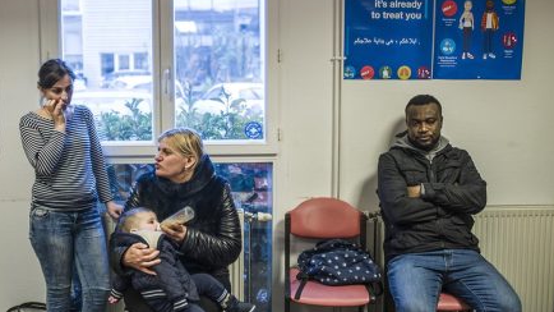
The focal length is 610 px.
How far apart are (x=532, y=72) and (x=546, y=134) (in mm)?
381

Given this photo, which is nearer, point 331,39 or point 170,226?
point 170,226

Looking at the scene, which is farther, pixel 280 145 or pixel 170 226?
pixel 280 145

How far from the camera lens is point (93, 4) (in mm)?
3464

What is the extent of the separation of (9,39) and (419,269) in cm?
259

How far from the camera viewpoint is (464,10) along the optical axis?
145 inches

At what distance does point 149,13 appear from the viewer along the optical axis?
3.49 meters

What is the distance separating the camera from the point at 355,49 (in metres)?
3.63

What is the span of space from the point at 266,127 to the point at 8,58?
156cm

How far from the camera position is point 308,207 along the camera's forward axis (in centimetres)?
356

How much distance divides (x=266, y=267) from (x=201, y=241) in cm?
109

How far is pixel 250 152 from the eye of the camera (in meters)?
3.60

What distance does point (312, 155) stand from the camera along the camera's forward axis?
3668 mm

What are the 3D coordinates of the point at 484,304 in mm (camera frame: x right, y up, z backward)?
(998, -724, -3117)

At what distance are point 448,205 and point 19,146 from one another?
2.40m

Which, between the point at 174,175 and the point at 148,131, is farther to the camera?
the point at 148,131

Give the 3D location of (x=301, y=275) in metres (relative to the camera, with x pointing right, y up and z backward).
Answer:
(0.13, -0.65, -3.36)

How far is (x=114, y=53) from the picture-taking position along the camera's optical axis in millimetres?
3491

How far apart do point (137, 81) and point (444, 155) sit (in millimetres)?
1771

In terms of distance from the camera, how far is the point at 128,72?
3512mm

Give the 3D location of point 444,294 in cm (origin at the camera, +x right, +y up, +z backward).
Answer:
(84, -70, -323)
